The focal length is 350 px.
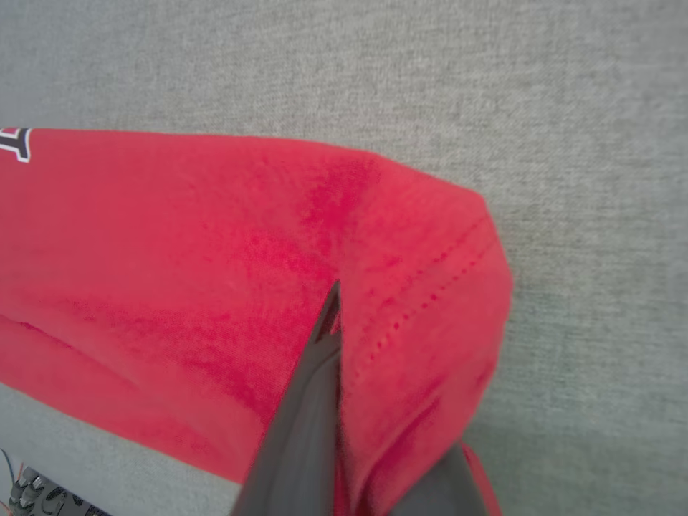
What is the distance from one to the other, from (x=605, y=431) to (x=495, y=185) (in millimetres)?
74

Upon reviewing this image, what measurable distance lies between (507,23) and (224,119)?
10.1 cm

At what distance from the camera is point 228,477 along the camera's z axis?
13.8cm

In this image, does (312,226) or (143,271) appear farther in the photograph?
(143,271)

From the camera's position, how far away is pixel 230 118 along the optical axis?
134mm

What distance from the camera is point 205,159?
0.130m

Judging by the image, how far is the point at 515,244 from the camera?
10.0cm

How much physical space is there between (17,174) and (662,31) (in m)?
0.275

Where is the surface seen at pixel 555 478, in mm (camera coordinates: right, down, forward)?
(60, 63, 97)

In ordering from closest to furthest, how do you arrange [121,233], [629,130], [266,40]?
[629,130], [266,40], [121,233]

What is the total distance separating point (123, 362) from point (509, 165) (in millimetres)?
168

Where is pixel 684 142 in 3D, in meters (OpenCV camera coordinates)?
(0.087, -0.030, 0.086)

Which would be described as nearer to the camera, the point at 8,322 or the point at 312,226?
the point at 312,226

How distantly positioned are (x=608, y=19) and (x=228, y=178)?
125mm

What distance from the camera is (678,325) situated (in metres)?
0.086

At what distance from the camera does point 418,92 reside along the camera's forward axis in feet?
0.359

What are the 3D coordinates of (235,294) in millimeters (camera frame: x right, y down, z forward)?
(-41, 14, 132)

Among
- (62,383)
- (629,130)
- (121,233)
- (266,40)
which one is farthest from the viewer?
(62,383)

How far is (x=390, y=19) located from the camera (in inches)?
4.45

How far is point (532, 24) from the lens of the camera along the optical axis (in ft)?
0.324

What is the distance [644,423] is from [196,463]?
15.6 cm

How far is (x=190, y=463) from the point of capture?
145mm

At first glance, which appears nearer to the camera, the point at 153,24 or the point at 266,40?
the point at 266,40
